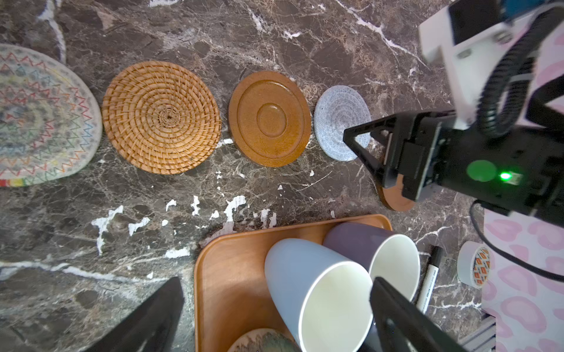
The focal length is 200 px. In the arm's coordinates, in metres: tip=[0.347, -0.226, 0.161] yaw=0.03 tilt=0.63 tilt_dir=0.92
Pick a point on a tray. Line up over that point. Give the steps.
Tray: at (233, 304)
Where the gripper would land: (218, 224)
Offset right in the picture ≈ 0.018 m
Offset up in the picture ≈ -0.091 m
Picture right, in the arm's axes = (cos(yaw), sin(yaw)) = (cos(0.03), sin(0.03)) = (1.000, 0.030)
Picture up, in the arm's axes = (-sin(yaw), cos(yaw)) = (-0.030, 1.000)
Move = offset right × picture right + offset up × picture up = 0.018 × (1.000, 0.030) + (-0.091) × (-0.030, 1.000) = (0.021, -0.090) m
New position = tip + move = (0.347, -0.226) + (0.021, -0.090) = (0.368, -0.316) m
Distance to move = √(0.021² + (-0.090)²) = 0.092 m
Lined up before the move (within 0.02 m)? 0.092 ≥ 0.02, so no
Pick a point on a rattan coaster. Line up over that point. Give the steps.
Rattan coaster: at (159, 108)
Where the gripper would land: (218, 224)
Offset right in the picture ≈ -0.060 m
Offset up in the picture ≈ 0.117 m
Picture right, in the arm's axes = (cos(yaw), sin(yaw)) = (cos(0.03), sin(0.03)) = (1.000, 0.030)
Picture up, in the arm's axes = (-sin(yaw), cos(yaw)) = (-0.030, 1.000)
Move = offset right × picture right + offset up × picture up = -0.060 × (1.000, 0.030) + 0.117 × (-0.030, 1.000) = (-0.064, 0.115) m
New position = tip + move = (0.347, -0.226) + (-0.064, 0.115) = (0.283, -0.111) m
Distance to move = √((-0.064)² + 0.115²) = 0.132 m
Lined up before the move (within 0.02 m)? 0.132 ≥ 0.02, so no
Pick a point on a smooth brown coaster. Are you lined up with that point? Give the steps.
Smooth brown coaster: at (269, 110)
Where the gripper would land: (218, 224)
Offset right in the picture ≈ 0.059 m
Offset up in the picture ≈ 0.129 m
Picture right, in the arm's axes = (cos(yaw), sin(yaw)) = (cos(0.03), sin(0.03)) = (1.000, 0.030)
Picture up, in the arm's axes = (-sin(yaw), cos(yaw)) = (-0.030, 1.000)
Move = offset right × picture right + offset up × picture up = 0.059 × (1.000, 0.030) + 0.129 × (-0.030, 1.000) = (0.055, 0.131) m
New position = tip + move = (0.347, -0.226) + (0.055, 0.131) = (0.402, -0.095) m
Distance to move = √(0.055² + 0.131²) = 0.142 m
Lined up (within 0.02 m)? 0.142 ≥ 0.02, so no
